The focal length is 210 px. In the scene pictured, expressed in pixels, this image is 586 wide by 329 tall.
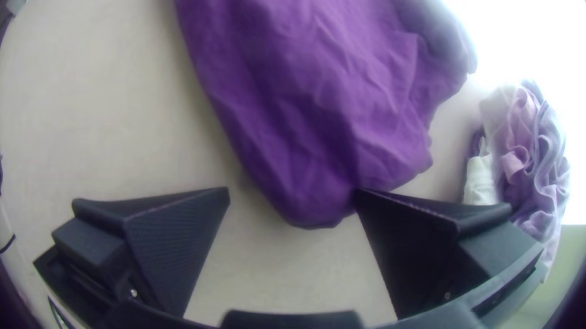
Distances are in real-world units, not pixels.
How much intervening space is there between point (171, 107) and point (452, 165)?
0.263 m

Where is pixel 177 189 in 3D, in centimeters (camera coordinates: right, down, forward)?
(-7.1, 3.1, 11.3)

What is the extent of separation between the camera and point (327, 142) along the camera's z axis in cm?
10.4

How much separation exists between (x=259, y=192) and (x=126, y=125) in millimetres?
100

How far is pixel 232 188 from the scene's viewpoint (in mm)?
122

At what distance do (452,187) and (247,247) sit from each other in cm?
21.4

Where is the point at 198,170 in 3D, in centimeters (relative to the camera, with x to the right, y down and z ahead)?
(-5.8, 1.9, 11.7)

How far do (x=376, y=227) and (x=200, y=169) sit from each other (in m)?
0.102

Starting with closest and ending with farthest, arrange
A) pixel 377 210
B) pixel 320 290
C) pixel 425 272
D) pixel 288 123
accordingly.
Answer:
pixel 425 272 → pixel 377 210 → pixel 288 123 → pixel 320 290

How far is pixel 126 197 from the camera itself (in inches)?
3.98

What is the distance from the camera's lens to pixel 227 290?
0.370 ft

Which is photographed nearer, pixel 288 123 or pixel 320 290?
pixel 288 123

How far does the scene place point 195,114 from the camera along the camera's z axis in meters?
0.120

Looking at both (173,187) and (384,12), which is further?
(384,12)

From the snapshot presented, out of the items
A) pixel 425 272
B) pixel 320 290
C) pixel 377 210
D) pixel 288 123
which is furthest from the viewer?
pixel 320 290

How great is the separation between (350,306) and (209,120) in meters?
0.187

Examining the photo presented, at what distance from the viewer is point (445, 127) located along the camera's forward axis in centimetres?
18.2

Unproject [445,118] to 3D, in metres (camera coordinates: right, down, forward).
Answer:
(0.164, -0.023, 0.183)

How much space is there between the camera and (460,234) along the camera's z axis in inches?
1.48

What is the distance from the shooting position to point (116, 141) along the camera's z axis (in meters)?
0.102

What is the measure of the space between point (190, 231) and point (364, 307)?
175mm

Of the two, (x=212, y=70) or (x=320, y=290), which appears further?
(x=320, y=290)

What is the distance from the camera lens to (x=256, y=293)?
0.118 meters
